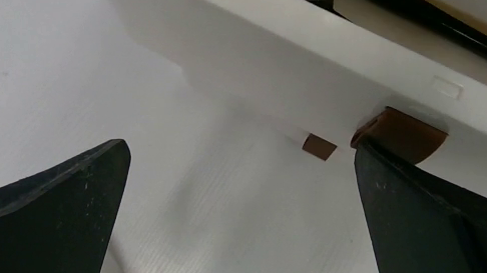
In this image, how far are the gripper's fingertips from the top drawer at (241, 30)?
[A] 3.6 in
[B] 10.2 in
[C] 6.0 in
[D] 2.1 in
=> D
